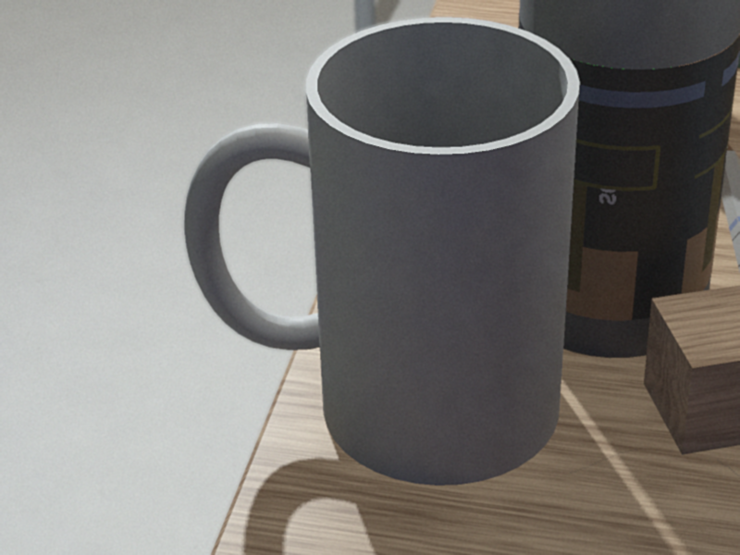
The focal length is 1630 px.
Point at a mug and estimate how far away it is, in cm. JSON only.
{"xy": [422, 242], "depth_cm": 41.2}
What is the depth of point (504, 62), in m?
0.451
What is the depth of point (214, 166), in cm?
43.9
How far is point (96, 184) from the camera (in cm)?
196.5
